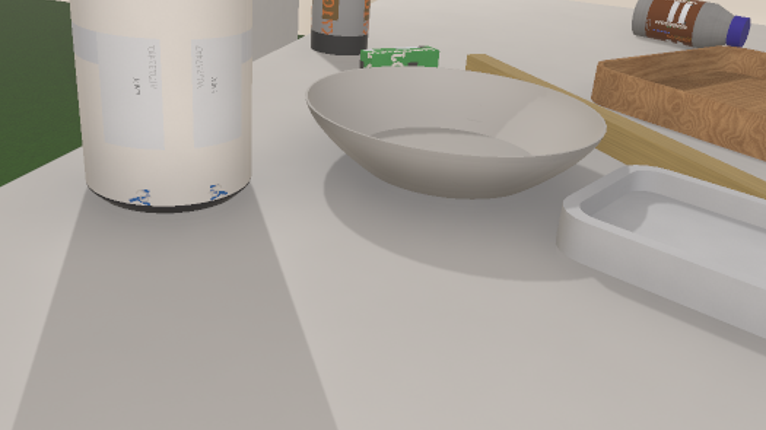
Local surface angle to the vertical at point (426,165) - 35°
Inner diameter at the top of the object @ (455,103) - 0.143 m
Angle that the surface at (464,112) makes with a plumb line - 47°
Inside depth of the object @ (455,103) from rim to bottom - 0.028 m
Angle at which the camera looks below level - 25°
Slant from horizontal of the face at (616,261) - 90°
